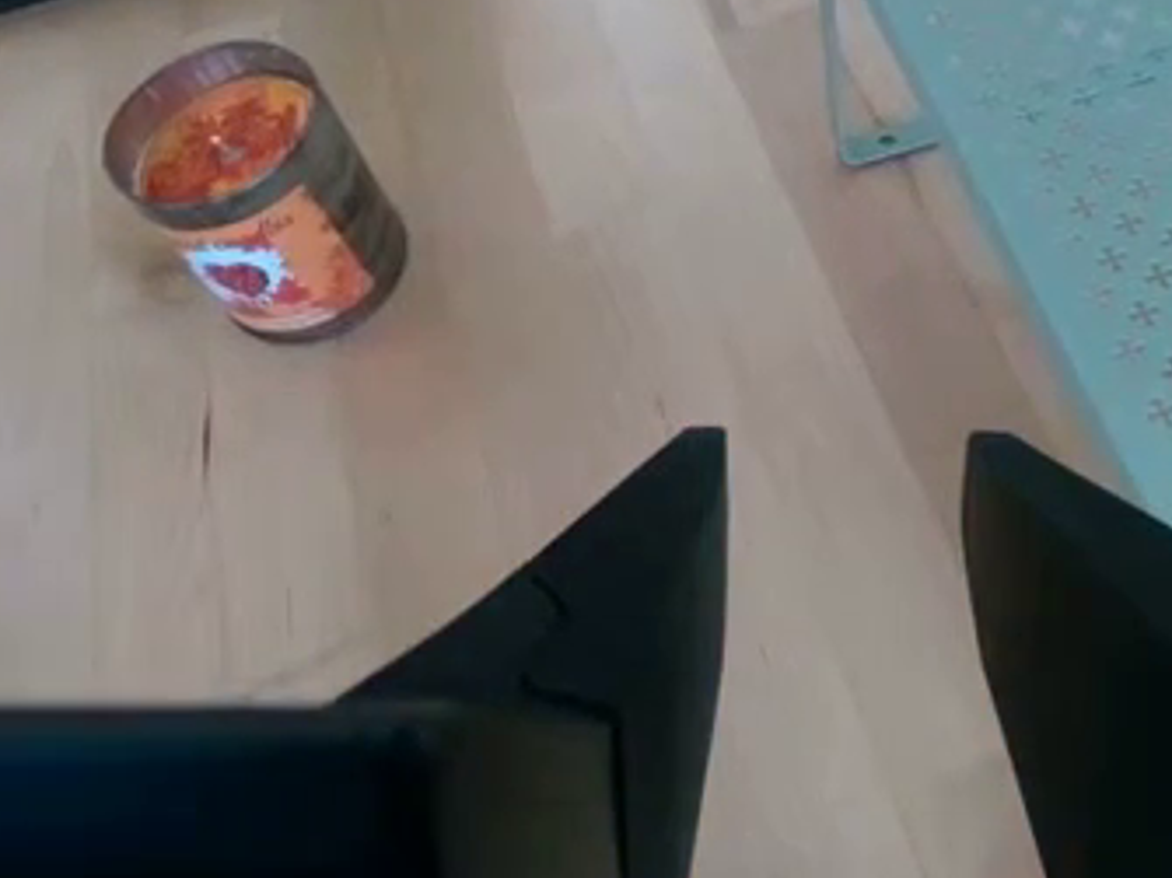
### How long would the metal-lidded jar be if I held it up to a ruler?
11.3 cm

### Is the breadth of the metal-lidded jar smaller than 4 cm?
no

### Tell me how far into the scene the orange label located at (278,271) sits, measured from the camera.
40.3 cm

